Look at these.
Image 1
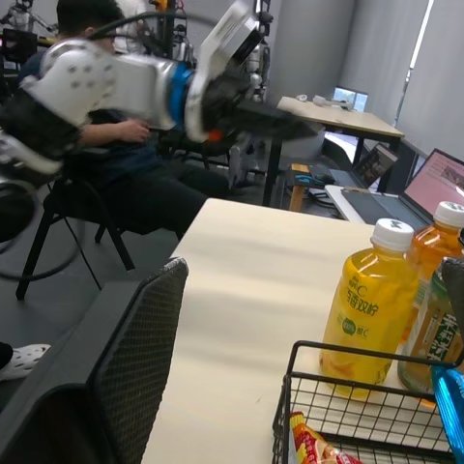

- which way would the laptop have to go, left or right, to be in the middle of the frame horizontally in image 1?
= left
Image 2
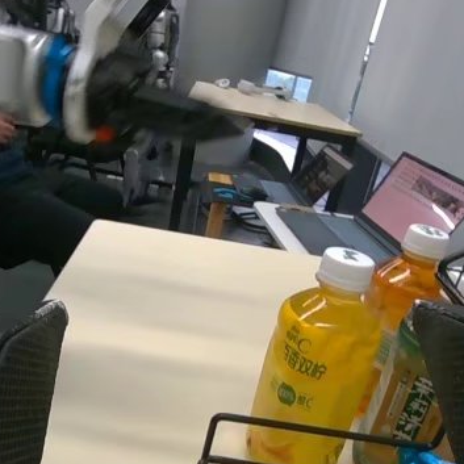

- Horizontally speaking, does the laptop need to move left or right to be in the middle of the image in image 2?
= left
